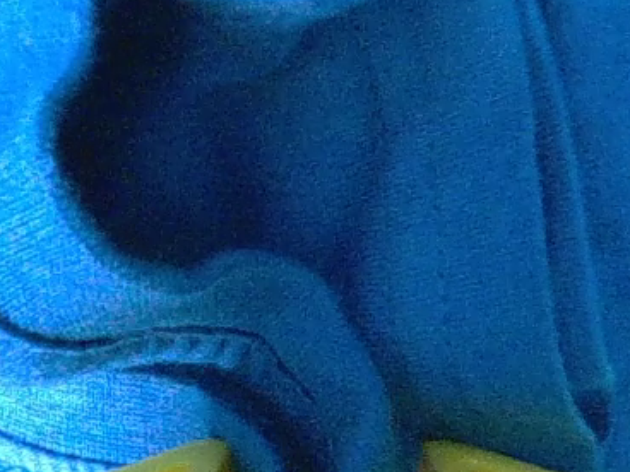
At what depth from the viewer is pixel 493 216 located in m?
0.079

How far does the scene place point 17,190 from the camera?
0.075 meters

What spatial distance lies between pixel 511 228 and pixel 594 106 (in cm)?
1.7

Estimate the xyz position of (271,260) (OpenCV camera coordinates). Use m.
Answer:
(-0.005, 0.003, 0.085)

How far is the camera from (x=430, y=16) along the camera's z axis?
7.4 centimetres

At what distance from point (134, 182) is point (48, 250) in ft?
0.049

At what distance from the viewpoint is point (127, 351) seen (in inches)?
3.29

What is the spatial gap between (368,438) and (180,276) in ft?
0.099

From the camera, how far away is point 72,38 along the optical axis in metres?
0.077

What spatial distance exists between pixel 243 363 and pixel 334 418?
14 mm

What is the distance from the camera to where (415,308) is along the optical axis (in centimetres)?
8.2

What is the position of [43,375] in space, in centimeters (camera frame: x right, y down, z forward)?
(-3.3, 1.7, 8.3)

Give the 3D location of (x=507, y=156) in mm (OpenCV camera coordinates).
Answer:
(22, -9, 77)

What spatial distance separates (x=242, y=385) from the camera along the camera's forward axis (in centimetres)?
8.8

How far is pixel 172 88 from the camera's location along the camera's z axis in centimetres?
8.4

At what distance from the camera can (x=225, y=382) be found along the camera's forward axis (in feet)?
0.290

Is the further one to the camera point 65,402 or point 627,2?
point 65,402

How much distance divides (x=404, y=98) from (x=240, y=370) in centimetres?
4.0

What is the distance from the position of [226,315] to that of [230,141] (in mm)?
22
